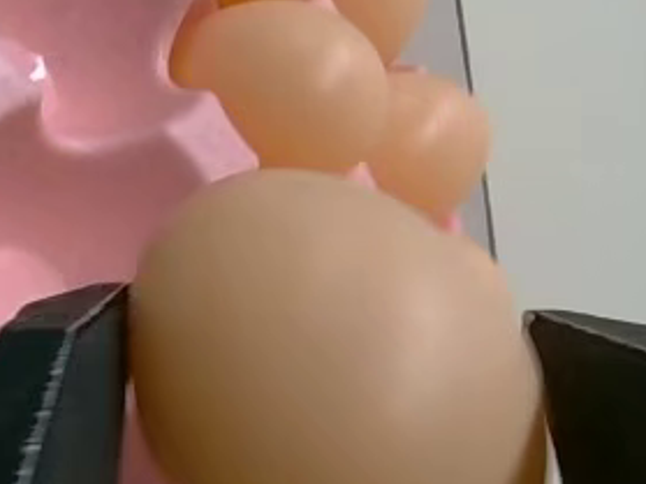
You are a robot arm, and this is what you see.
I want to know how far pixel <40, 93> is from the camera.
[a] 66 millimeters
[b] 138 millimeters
[b] 138 millimeters
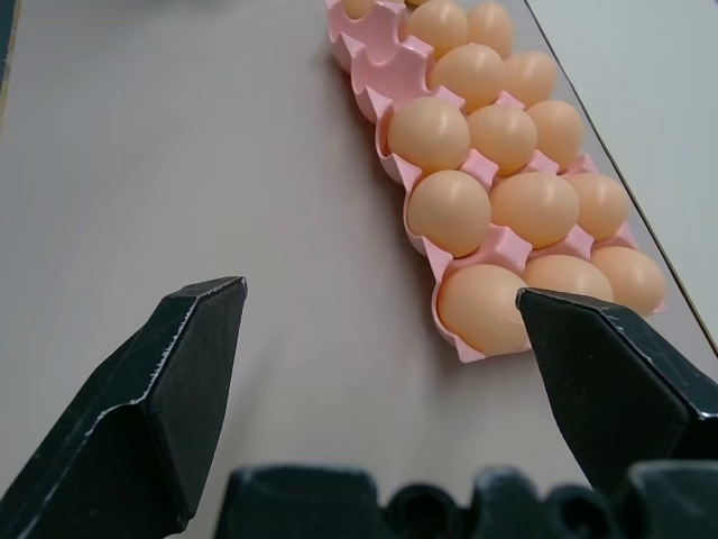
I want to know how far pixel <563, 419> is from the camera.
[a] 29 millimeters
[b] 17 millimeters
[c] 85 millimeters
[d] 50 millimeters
[c] 85 millimeters
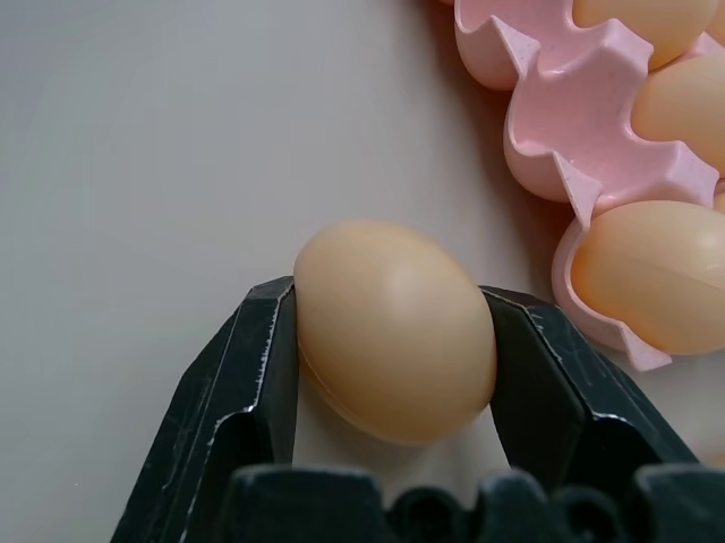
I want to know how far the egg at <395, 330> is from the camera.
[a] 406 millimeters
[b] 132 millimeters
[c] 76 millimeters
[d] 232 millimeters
[c] 76 millimeters
